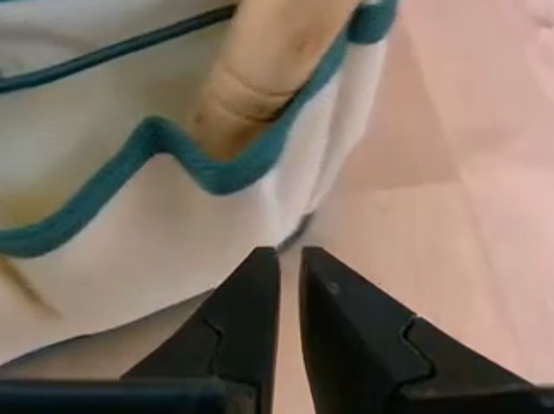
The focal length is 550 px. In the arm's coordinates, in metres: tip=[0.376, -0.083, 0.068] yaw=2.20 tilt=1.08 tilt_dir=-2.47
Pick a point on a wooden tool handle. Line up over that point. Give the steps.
Wooden tool handle: at (314, 0)
Spot straight below the gripper: (290, 406)
Offset right in the picture ≈ 0.006 m
Offset up in the picture ≈ 0.015 m
Picture right, in the arm's axes = (cos(yaw), sin(yaw)) = (cos(2.20), sin(2.20)) = (-0.589, 0.808)
Picture up, in the arm's axes = (-sin(yaw), cos(yaw)) = (-0.808, -0.589)
Move = offset right × picture right + offset up × picture up = 0.006 × (-0.589, 0.808) + 0.015 × (-0.808, -0.589) = (-0.016, -0.004) m
New position = tip + move = (0.376, -0.083) + (-0.016, -0.004) = (0.360, -0.087) m
Distance to move = √((-0.016)² + (-0.004)²) = 0.016 m
Lined up to begin with (within 0.02 m)? 0.016 < 0.02, so yes
